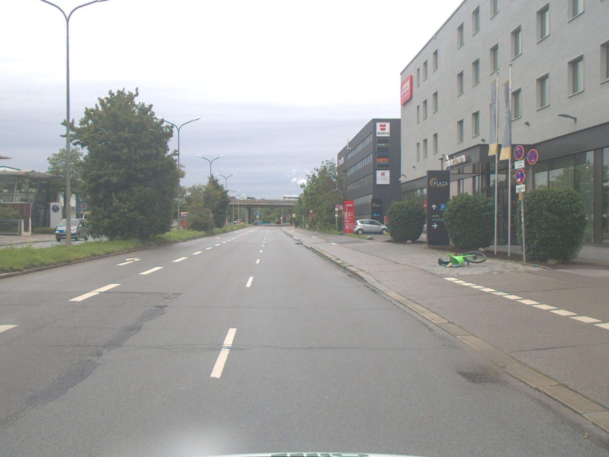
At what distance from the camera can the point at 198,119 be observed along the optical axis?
56235 mm

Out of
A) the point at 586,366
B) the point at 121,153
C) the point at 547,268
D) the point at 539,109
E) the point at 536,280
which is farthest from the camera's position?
the point at 121,153

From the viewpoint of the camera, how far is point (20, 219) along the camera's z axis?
62.3 m

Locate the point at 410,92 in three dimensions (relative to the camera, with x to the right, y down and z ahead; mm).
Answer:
(9708, -11932, 56692)

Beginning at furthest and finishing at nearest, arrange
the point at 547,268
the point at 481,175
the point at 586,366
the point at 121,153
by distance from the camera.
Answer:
the point at 481,175, the point at 121,153, the point at 547,268, the point at 586,366

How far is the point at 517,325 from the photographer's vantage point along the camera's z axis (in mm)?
8890

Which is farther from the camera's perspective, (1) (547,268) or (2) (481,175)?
(2) (481,175)

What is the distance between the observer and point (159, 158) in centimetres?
3444

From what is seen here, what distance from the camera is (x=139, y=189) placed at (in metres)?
32.9

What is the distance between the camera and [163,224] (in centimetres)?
4099

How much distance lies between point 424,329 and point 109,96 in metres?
28.0

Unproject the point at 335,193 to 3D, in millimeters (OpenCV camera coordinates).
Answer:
(3947, -4257, 79283)

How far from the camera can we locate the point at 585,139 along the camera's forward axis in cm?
2583

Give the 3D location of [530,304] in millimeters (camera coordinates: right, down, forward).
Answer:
(3802, 1227, 10470)

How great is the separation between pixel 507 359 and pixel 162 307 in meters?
6.34

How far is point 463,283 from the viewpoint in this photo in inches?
561

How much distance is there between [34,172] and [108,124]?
4437 cm

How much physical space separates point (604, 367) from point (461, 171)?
107 feet

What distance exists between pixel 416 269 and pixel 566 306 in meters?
7.57

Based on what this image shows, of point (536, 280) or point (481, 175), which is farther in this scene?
point (481, 175)

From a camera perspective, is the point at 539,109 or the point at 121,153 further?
the point at 121,153

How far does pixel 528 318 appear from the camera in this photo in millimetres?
9377

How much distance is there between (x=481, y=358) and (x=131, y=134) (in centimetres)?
2790
